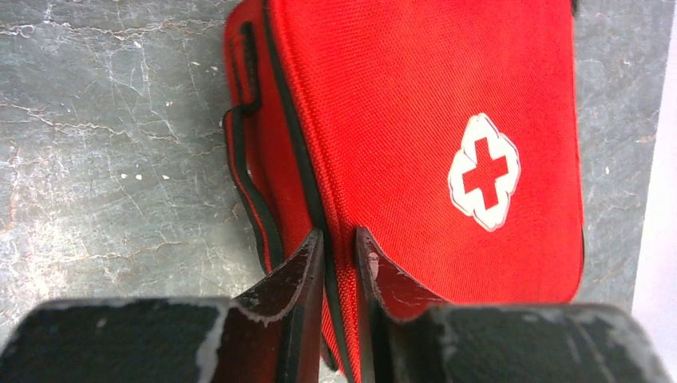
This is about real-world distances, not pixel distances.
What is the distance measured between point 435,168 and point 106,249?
185mm

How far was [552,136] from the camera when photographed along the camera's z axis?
24.1 centimetres

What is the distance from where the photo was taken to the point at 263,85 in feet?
0.520

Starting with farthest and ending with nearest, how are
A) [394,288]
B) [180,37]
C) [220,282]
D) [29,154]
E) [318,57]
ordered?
[220,282]
[180,37]
[29,154]
[318,57]
[394,288]

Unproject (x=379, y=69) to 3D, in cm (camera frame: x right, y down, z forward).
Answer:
(1.7, -5.8, 16.1)

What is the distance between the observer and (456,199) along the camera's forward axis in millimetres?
190

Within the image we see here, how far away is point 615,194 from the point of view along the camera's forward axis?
0.491m

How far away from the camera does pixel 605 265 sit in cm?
49.7

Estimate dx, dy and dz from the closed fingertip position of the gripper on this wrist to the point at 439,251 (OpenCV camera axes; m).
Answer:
(0.053, 0.013, 0.034)

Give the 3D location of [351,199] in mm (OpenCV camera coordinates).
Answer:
(3, 3, 149)

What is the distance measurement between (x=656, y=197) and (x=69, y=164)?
2.485 ft

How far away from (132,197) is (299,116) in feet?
0.393

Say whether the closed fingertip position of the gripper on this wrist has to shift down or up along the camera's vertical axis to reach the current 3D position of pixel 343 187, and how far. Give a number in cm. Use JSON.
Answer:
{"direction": "up", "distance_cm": 2.1}

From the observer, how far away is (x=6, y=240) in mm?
168

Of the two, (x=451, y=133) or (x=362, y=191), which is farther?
(x=451, y=133)

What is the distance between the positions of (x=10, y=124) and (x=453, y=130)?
221mm

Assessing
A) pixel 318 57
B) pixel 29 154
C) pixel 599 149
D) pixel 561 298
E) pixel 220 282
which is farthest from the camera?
pixel 599 149

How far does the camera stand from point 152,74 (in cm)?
19.2

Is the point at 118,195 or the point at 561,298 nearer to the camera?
the point at 118,195

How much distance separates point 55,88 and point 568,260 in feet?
1.120

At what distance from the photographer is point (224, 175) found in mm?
217

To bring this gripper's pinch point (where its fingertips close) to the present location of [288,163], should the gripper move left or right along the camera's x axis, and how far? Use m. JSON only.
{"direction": "left", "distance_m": 0.023}

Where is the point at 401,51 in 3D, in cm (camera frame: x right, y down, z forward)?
(2.8, -6.9, 16.9)

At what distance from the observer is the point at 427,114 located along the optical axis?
17.8 cm

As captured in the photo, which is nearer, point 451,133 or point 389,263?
point 389,263

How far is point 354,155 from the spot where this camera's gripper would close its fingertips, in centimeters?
3.6

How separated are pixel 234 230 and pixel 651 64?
63.5 centimetres
